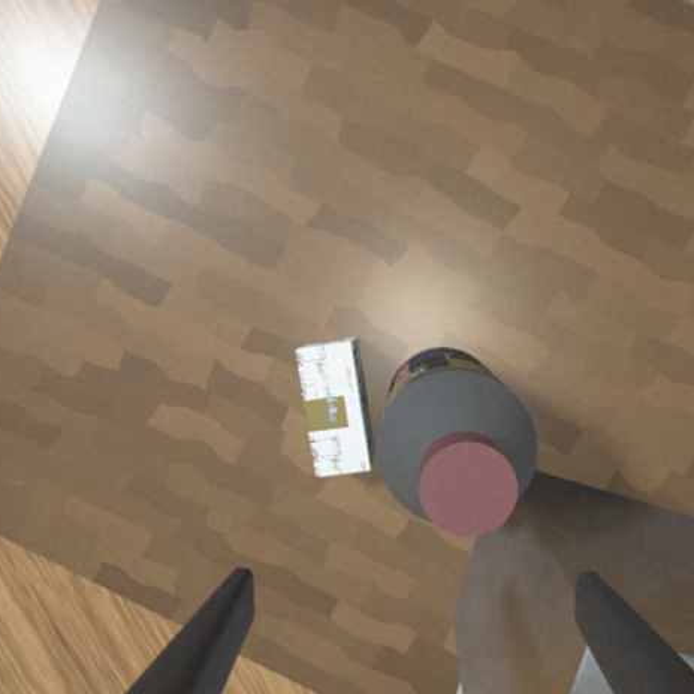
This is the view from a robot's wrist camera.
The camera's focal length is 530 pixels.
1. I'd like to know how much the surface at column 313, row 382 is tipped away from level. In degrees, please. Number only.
0
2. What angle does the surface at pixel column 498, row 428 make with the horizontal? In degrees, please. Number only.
57
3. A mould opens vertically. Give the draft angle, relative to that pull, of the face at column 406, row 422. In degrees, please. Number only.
33
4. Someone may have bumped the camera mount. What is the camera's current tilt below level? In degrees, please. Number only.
81
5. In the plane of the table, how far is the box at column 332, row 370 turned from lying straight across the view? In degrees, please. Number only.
81
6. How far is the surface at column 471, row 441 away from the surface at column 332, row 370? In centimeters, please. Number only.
12.1
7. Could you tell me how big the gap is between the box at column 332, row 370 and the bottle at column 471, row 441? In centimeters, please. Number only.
1.1
